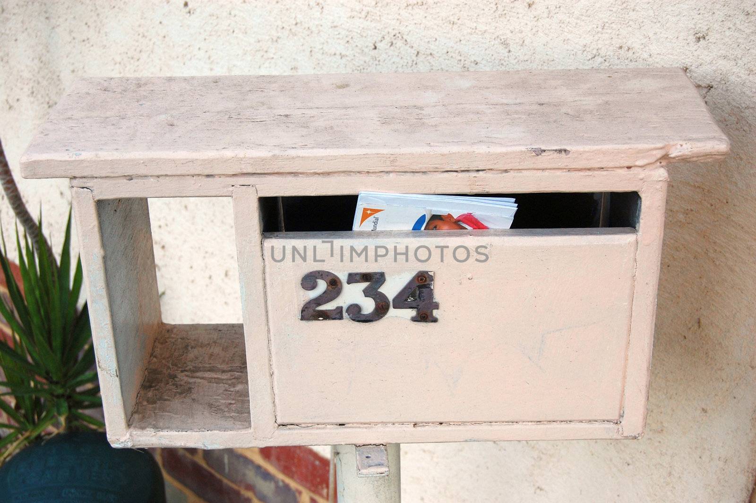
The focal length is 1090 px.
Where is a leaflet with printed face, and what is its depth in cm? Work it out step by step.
Position in the image: (430, 212)
Edges: (355, 212), (516, 210)
Size in the image = sqrt((516 - 355)^2 + (212 - 210)^2) = 161 px
Physical size ≈ 13.1 cm
Depth = focal length * physical size / size in the image = 1090 * 13.1 / 161 = 88.7 cm
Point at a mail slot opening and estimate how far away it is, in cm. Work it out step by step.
Position in the image: (523, 219)
Edges: (263, 213), (638, 207)
Size in the image = sqrt((638 - 263)^2 + (213 - 207)^2) = 375 px
Physical size ≈ 35.6 cm
Depth = focal length * physical size / size in the image = 1090 * 35.6 / 375 = 103.5 cm
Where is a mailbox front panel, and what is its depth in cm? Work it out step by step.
Position in the image: (478, 337)
Edges: (272, 334), (629, 319)
Size in the image = sqrt((629 - 272)^2 + (334 - 319)^2) = 357 px
Physical size ≈ 29.2 cm
Depth = focal length * physical size / size in the image = 1090 * 29.2 / 357 = 89.2 cm
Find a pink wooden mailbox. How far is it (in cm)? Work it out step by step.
Position in the image: (477, 302)
Edges: (85, 259), (657, 244)
Size in the image = sqrt((657 - 85)^2 + (259 - 244)^2) = 572 px
Physical size ≈ 46.8 cm
Depth = focal length * physical size / size in the image = 1090 * 46.8 / 572 = 89.2 cm
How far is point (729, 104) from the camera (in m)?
0.998
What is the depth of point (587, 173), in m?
0.841
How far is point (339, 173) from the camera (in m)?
0.844
